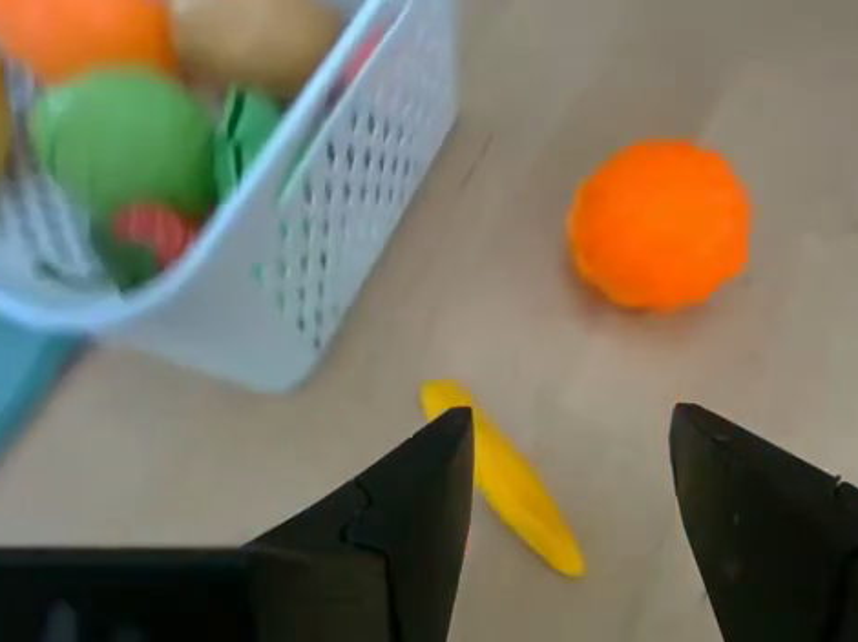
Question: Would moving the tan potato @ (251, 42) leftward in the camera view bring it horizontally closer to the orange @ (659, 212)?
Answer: no

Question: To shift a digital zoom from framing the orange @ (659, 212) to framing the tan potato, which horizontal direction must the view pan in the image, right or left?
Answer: left

